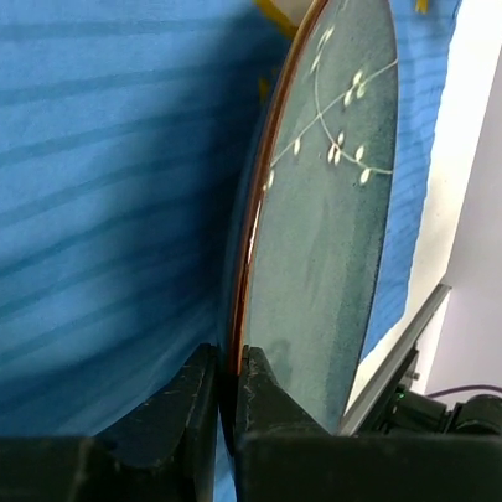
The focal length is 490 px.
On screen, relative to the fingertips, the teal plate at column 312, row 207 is higher.
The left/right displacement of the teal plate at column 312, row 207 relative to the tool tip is 32mm right.
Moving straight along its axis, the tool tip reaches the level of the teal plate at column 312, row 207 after 81mm.
